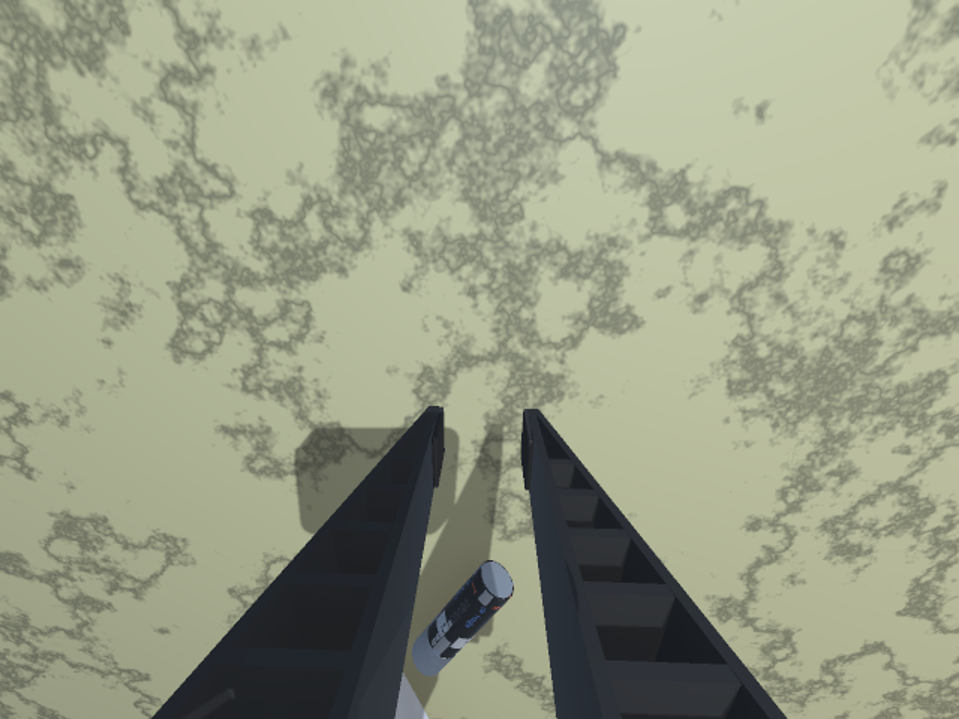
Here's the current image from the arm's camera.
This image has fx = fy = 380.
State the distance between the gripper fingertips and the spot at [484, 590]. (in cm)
9.1 cm
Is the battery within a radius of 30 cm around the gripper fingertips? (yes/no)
yes
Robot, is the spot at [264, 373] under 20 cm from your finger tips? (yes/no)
yes
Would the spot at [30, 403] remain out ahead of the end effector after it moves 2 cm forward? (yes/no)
yes
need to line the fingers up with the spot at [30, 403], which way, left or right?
left
